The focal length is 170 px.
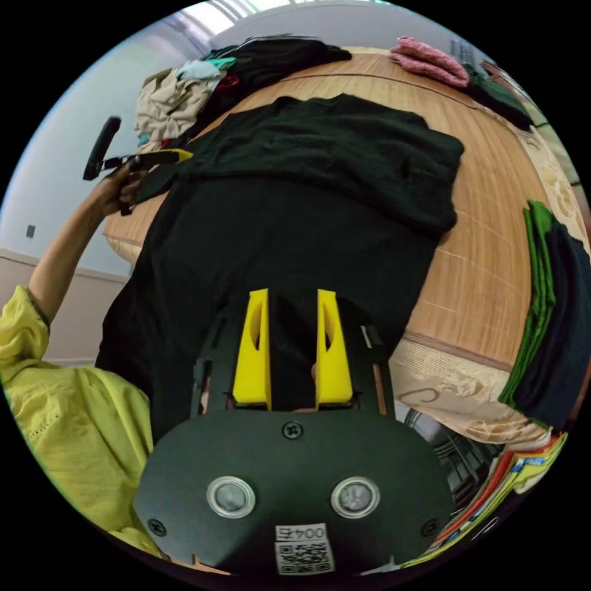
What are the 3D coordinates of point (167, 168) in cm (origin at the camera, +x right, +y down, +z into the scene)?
(-44.7, -44.6, 38.2)

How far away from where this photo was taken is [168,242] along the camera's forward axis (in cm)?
33.0

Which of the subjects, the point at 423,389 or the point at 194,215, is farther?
the point at 194,215

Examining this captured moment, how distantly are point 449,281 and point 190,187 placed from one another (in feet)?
1.828

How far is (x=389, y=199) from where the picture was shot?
18.5 centimetres

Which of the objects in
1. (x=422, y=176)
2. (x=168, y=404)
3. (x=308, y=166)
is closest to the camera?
(x=422, y=176)

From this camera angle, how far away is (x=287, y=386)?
0.686ft

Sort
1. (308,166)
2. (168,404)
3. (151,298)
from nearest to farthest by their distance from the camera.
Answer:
(308,166), (168,404), (151,298)

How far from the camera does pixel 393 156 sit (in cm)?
18.0

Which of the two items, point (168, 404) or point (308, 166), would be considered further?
point (168, 404)

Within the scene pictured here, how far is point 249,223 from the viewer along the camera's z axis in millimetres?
258

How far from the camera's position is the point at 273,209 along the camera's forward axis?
24.6 cm

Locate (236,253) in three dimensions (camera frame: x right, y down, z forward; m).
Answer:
(-0.097, -0.073, 0.259)

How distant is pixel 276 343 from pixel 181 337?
0.215 metres

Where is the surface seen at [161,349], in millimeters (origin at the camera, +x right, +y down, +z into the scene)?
(-304, 113, 303)

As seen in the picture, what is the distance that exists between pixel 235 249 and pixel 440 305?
1.004 feet

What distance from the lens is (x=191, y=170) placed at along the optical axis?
12.74 inches

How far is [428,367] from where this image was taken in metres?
0.166

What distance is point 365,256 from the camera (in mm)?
196

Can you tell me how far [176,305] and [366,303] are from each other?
34.7 cm

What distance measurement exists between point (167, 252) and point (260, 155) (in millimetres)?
297

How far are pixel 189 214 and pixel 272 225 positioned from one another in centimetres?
23.4

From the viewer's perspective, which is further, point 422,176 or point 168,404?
point 168,404
